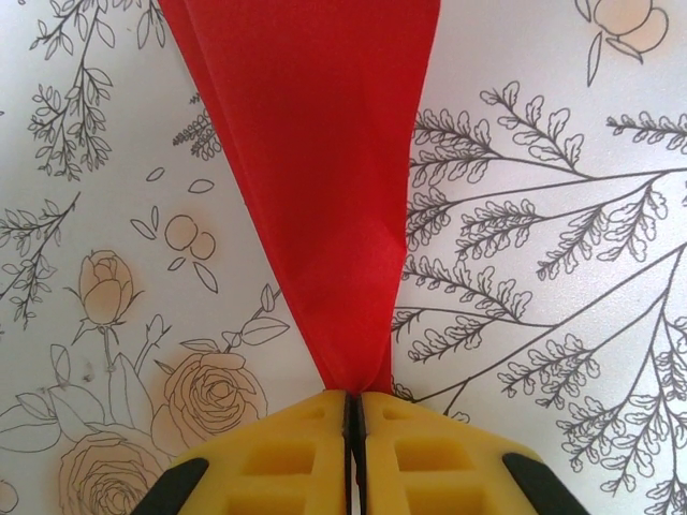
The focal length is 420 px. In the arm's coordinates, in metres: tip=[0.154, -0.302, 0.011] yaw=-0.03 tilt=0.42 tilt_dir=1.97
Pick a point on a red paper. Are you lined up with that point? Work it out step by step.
Red paper: at (308, 83)
Where the gripper would land: (355, 410)
Offset right in the picture ≈ -0.008 m
Offset up in the picture ≈ 0.071 m
Picture right, in the arm's axes = (cos(yaw), sin(yaw)) = (cos(-0.03), sin(-0.03)) = (1.000, -0.030)
Picture up, in the arm's axes = (-sin(yaw), cos(yaw)) = (0.030, 1.000)
Move = offset right * picture right + offset up * picture up = -0.008 * (1.000, -0.030) + 0.071 * (0.030, 1.000) = (-0.006, 0.071) m
Goal = tip + move = (0.154, -0.302) + (-0.006, 0.071) = (0.148, -0.231) m
Distance to move = sqrt((-0.006)^2 + 0.071^2) = 0.071 m
Lined up (within 0.02 m)? 0.071 >= 0.02, so no
